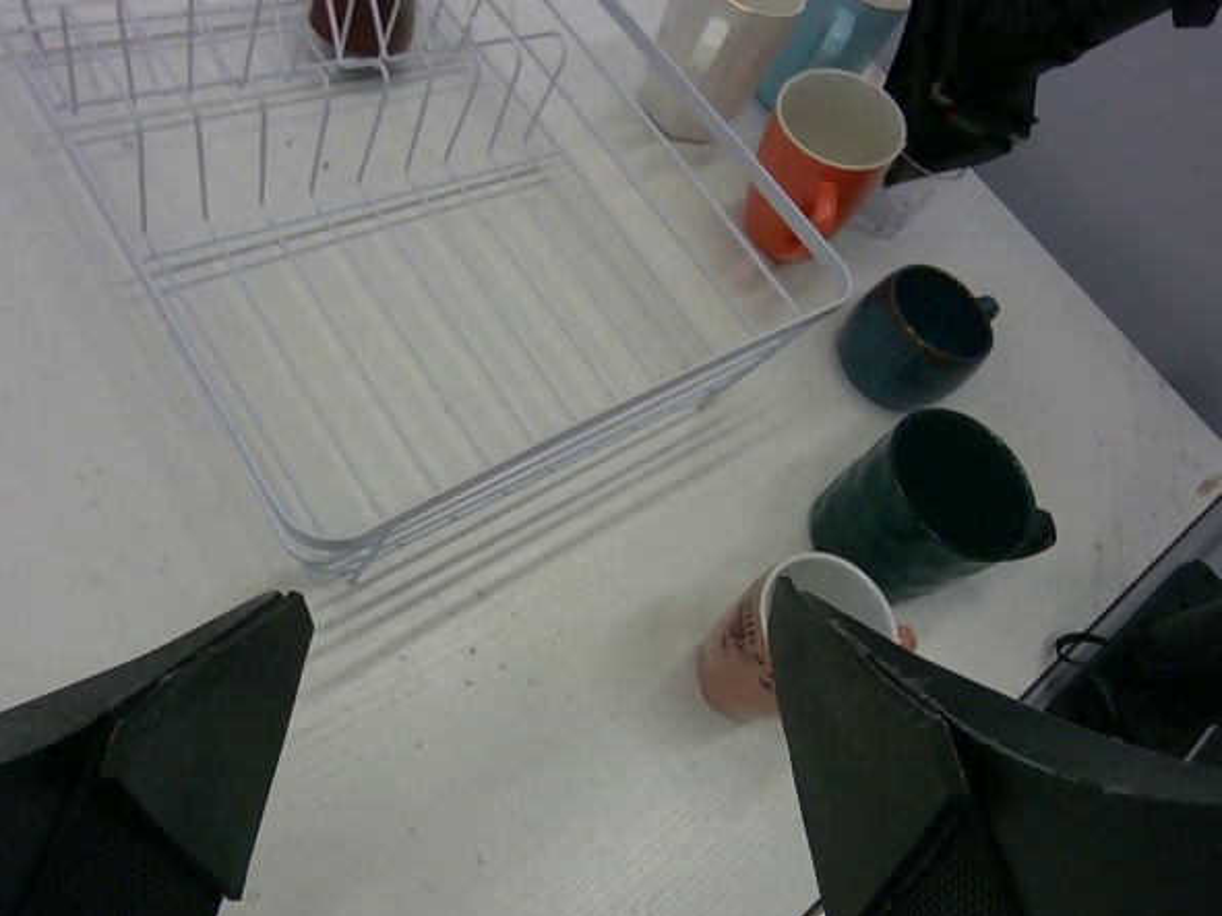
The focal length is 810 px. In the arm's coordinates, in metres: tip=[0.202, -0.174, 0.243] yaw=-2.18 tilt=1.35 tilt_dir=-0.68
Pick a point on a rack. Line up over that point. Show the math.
Rack: pixel (433, 267)
Going straight down, the gripper lands at: (397, 812)
Gap right in the picture ≈ -0.009 m, after correcting for the viewing angle (in raw pixels, the point is right of the landing spot)
Gap up in the picture ≈ 0.303 m
Picture right, in the arm's axes = (cos(yaw), sin(yaw)) = (cos(-2.18), sin(-2.18)) = (-0.572, -0.820)
Picture up, in the arm's axes = (-sin(yaw), cos(yaw)) = (0.820, -0.572)
Move = gap right · picture right + gap up · picture up = -0.009 · (-0.572, -0.820) + 0.303 · (0.820, -0.572) = (0.254, -0.166) m
New position = tip + move = (0.202, -0.174) + (0.254, -0.166) = (0.456, -0.340) m
Distance to move = √(0.254² + (-0.166)²) = 0.303 m
Lined up before moving (within 0.02 m)? 0.303 ≥ 0.02, so no
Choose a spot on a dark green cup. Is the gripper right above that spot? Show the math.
Dark green cup: pixel (948, 484)
Going straight down, the gripper lands at: (397, 812)
Gap right in the picture ≈ 0.284 m
Gap up in the picture ≈ 0.175 m
Picture right, in the arm's axes = (cos(yaw), sin(yaw)) = (cos(-2.18), sin(-2.18)) = (-0.572, -0.820)
Picture up, in the arm's axes = (-sin(yaw), cos(yaw)) = (0.820, -0.572)
Move = gap right · picture right + gap up · picture up = 0.284 · (-0.572, -0.820) + 0.175 · (0.820, -0.572) = (-0.019, -0.333) m
New position = tip + move = (0.202, -0.174) + (-0.019, -0.333) = (0.183, -0.507) m
Distance to move = √((-0.019)² + (-0.333)²) = 0.334 m
Lined up (within 0.02 m)? 0.334 ≥ 0.02, so no
